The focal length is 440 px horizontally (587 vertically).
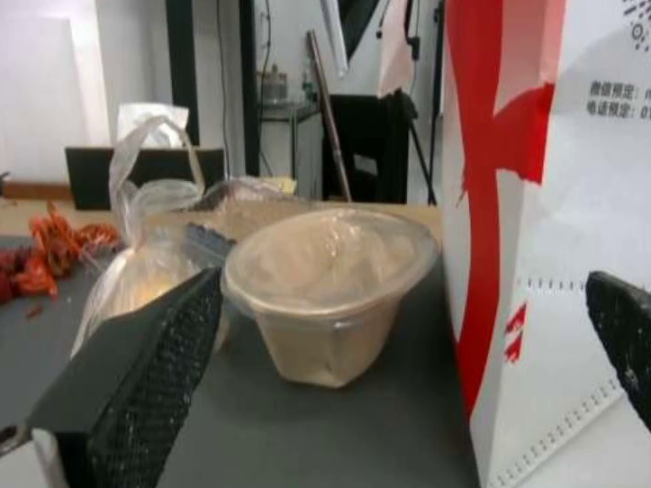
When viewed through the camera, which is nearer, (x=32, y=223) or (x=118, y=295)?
(x=118, y=295)

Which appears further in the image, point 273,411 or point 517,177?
point 273,411

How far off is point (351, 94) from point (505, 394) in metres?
2.72

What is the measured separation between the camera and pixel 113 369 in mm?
82

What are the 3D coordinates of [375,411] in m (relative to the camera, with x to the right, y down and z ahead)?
(0.034, 0.085, 0.295)

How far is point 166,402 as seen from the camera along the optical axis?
9.1cm

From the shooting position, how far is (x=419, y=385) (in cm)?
31.6

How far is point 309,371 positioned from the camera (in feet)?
1.00

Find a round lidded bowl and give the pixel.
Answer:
[330,291]

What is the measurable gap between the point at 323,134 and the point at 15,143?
2.08 metres

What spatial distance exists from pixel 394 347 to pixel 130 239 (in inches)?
8.59

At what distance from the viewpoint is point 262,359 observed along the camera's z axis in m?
0.37

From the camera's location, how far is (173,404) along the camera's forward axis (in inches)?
3.69

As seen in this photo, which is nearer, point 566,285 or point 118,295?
point 566,285

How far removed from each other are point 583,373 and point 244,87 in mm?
1384

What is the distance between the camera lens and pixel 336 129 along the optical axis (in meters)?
2.83

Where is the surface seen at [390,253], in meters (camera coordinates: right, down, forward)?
(0.056, 0.006, 0.373)

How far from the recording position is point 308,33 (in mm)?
2811
